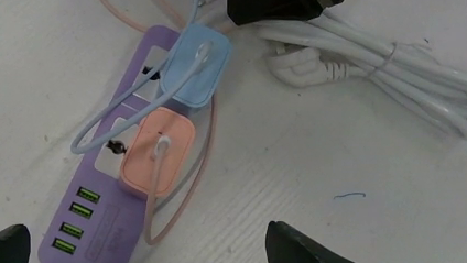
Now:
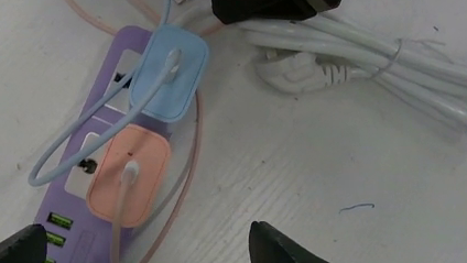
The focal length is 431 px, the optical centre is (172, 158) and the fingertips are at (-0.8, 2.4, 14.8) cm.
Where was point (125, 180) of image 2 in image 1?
[159, 152]
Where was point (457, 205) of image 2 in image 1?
[439, 197]
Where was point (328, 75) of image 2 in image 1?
[330, 71]
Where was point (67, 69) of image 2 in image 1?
[97, 57]
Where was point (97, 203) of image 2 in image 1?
[130, 174]
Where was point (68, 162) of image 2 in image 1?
[101, 139]
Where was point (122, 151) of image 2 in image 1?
[154, 130]
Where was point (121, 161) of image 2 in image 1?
[152, 138]
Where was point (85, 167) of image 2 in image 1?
[112, 149]
